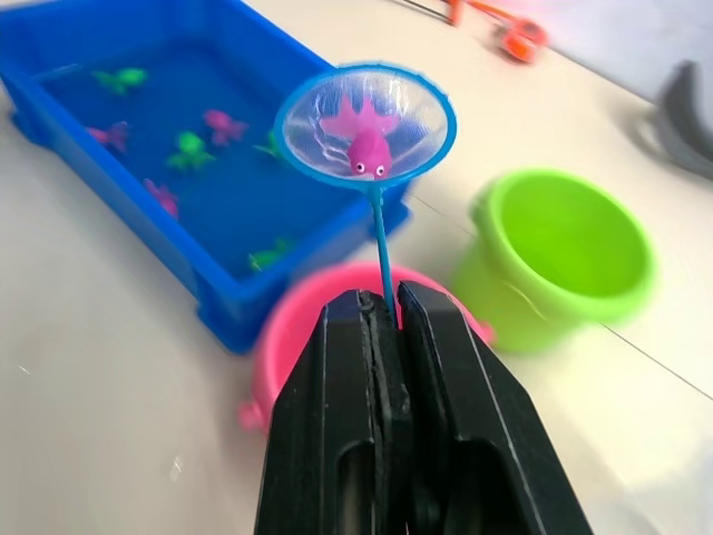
**Is the camera more than 7 centimetres away from the pink fish at 365,147?**
yes

**Estimate how far the pink fish at 365,147 lies from the surface at 489,70 in the physical scene. Reply in plain English.**
Going straight from the surface at 489,70 to the pink fish at 365,147 covers 47.8 centimetres.

**What's the distance from my viewpoint to the surface at 267,341? Reply in plain English.**
The surface at 267,341 has a depth from the camera of 22.7 centimetres.

**From the camera's point of view, is the surface at 410,106 or the surface at 672,357 farther away? Reply in plain English.**
Comparing how far the surface at 672,357 and the surface at 410,106 are from the camera, the farther is the surface at 672,357.

